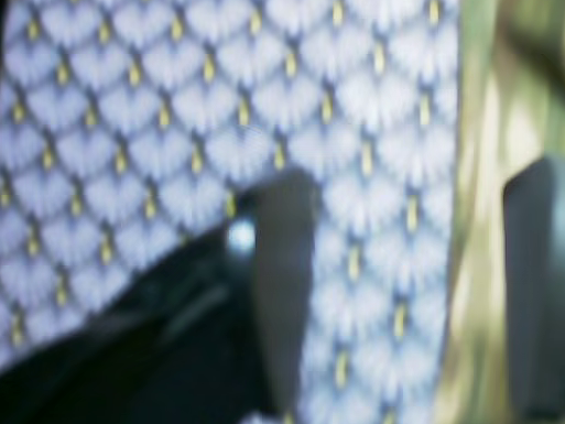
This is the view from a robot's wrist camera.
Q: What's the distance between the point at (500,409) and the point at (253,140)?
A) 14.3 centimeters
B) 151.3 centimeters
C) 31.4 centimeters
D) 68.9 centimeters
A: A
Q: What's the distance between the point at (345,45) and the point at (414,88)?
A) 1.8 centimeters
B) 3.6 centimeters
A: B
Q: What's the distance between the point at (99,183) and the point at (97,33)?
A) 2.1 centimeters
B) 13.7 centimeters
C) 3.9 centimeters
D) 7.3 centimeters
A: D
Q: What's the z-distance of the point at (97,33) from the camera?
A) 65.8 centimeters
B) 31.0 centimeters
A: B
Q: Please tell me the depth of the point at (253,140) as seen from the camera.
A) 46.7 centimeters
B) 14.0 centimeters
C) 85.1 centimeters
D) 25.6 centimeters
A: D
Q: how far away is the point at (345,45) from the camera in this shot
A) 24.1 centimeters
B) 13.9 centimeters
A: A
